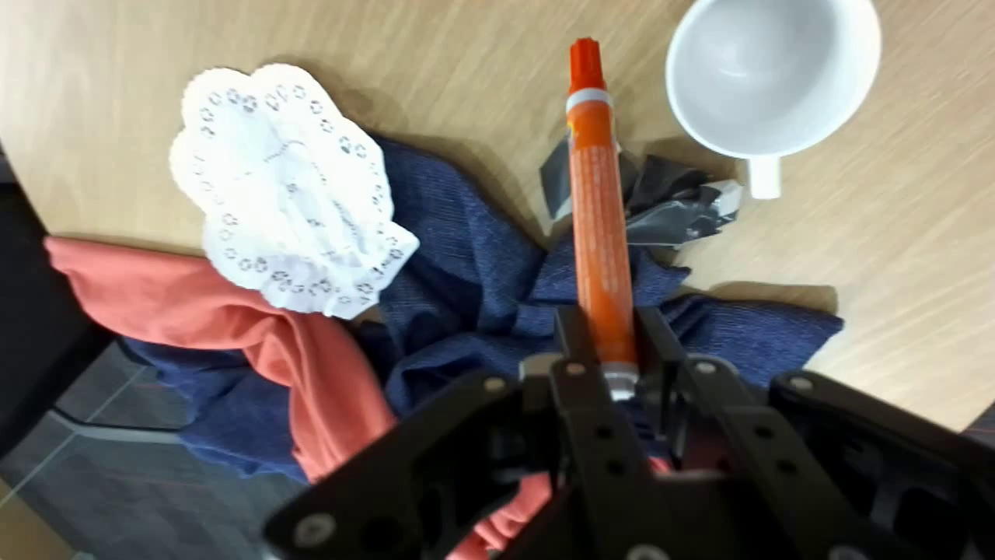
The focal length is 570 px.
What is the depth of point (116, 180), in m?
0.543
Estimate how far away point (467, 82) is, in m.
0.403
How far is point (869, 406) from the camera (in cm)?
11.2
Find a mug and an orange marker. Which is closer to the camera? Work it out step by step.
Mug: pixel (773, 74), depth: about 32.5 cm
Orange marker: pixel (598, 210), depth: about 16.7 cm
Depths: 16.7 < 32.5
Closer to the camera: orange marker
